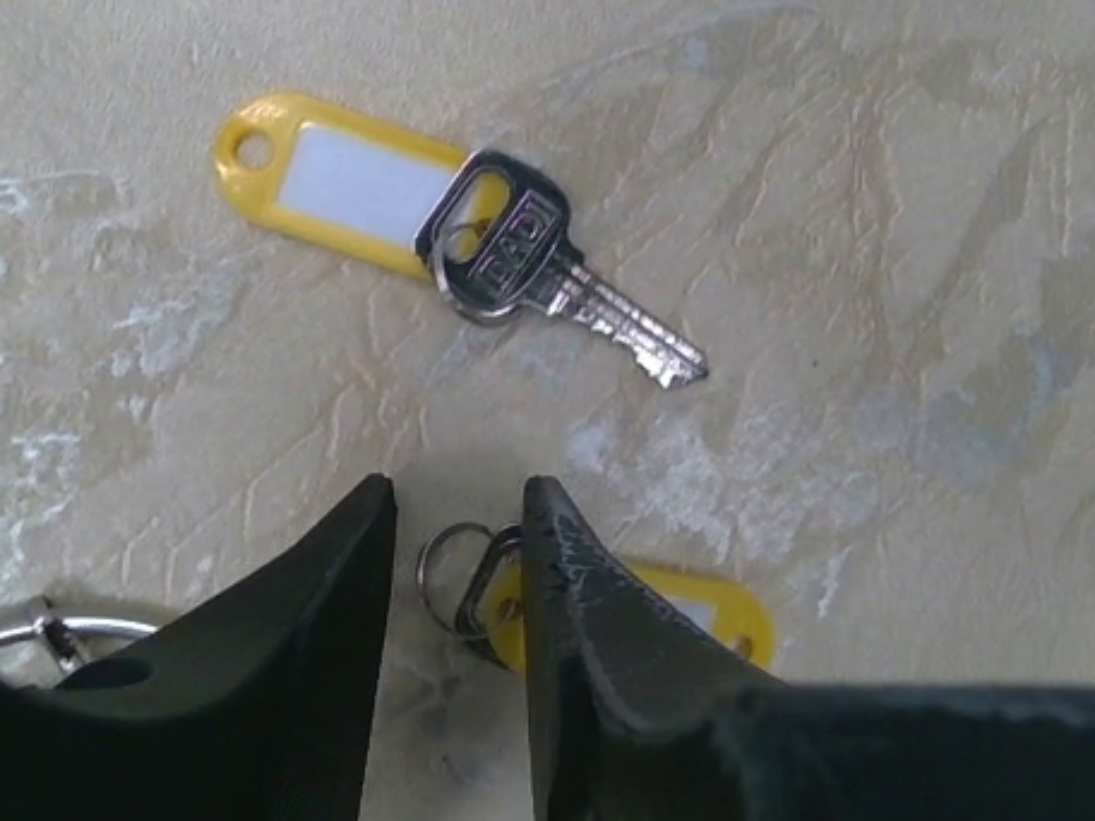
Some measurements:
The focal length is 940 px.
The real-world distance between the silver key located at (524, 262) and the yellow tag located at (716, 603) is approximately seven centimetres.
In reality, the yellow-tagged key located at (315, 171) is two centimetres wide.
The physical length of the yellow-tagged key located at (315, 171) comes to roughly four centimetres.
